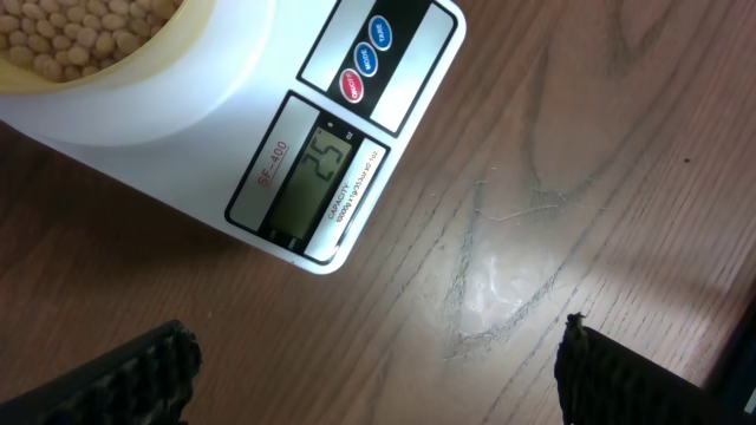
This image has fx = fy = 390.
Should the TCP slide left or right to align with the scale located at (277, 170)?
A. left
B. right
A. left
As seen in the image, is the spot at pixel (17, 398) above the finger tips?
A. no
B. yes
A. no
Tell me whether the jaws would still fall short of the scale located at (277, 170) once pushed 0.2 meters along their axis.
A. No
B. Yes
A. No
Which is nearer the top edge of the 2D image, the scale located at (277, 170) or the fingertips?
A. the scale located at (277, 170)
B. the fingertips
A. the scale located at (277, 170)
